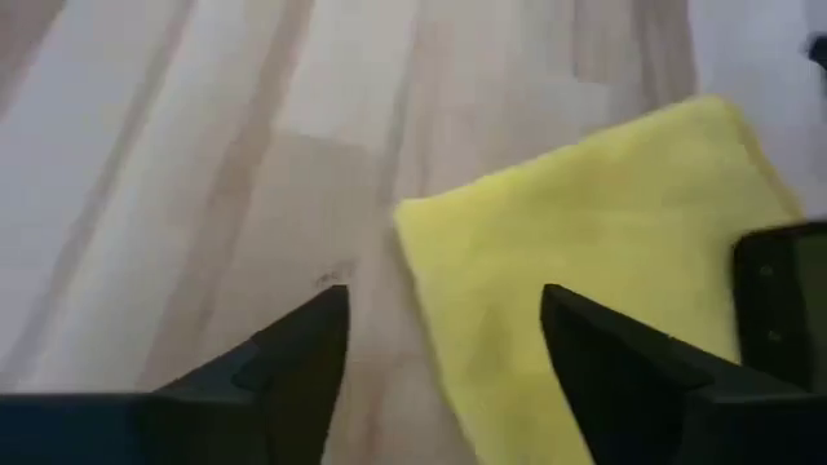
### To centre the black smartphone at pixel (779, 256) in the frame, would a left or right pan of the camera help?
Right

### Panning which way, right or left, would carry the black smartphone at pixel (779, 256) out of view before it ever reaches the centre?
Left

